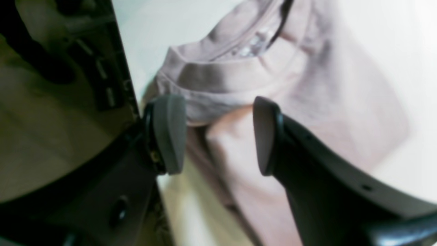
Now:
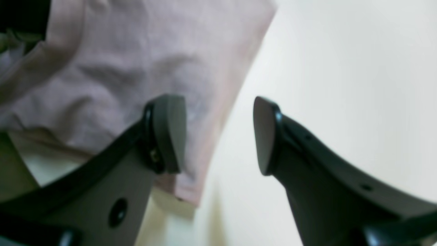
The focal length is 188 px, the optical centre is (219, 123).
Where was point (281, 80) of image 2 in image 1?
[402, 175]
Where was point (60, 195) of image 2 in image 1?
on the gripper
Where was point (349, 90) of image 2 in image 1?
out of view
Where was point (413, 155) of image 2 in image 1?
out of view
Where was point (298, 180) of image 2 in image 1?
on the gripper
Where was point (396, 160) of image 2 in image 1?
out of view
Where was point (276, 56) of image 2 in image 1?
[403, 151]
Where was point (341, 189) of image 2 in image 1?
on the gripper
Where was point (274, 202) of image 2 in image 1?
out of view
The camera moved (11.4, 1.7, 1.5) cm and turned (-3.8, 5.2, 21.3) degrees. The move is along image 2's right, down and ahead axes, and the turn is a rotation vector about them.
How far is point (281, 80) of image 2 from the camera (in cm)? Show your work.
Match in image 1: (402, 175)
Lens distortion: small
Without the rotation = (402, 175) rotated by (3.8, -5.2, -21.3) degrees = (374, 98)
Shift in x = 374 − 281 = 93 px
Pixels from centre = 374 − 219 = 155 px
Depth = (focal length × move right − pixels from centre × move ahead) ÷ shift = (188 × 11.4 − 155 × 1.5) ÷ 93 = (2143.2 − 232.5) ÷ 93 = 1910.7 ÷ 93 = 20.5 cm
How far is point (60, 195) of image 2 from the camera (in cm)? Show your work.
Match in image 1: it moves with the camera, so can't triangulate
Depth by eye ≈ 5.0 cm
